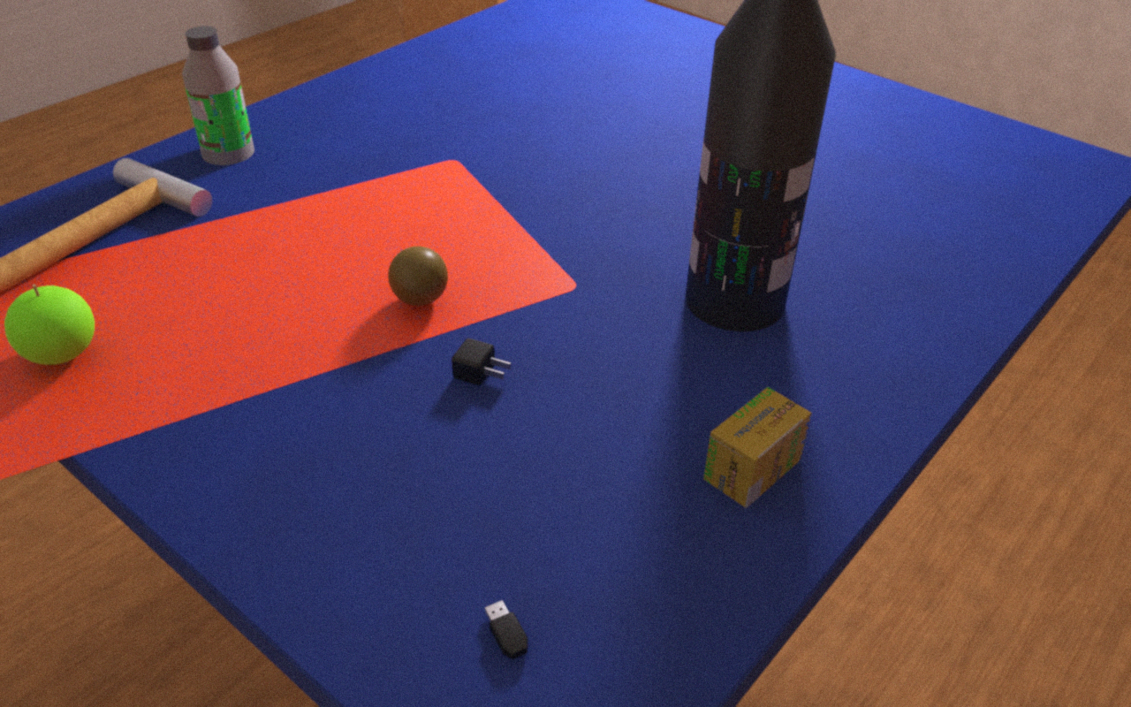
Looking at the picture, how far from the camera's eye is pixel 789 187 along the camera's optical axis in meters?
0.76

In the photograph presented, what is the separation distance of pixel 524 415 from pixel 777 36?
0.33 metres

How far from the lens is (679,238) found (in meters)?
0.96

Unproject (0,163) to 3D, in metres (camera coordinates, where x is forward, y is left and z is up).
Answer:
(2.896, 1.639, 0.550)

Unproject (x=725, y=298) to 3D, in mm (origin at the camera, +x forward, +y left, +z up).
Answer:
(830, -133, 46)

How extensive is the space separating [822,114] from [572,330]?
265 mm

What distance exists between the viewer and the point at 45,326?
764 millimetres

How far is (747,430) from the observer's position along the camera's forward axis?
68.7 cm

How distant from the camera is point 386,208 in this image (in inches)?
38.89

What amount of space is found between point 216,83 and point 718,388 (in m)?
0.59

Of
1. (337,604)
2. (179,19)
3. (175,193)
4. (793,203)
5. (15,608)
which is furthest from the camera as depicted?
(179,19)

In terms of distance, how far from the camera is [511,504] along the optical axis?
69.8 cm

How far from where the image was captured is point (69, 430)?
0.74 metres

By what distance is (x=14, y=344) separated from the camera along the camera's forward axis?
0.77 meters

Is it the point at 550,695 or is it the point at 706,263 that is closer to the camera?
the point at 550,695

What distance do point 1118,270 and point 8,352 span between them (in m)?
2.59

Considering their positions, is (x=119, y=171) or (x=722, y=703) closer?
(x=722, y=703)
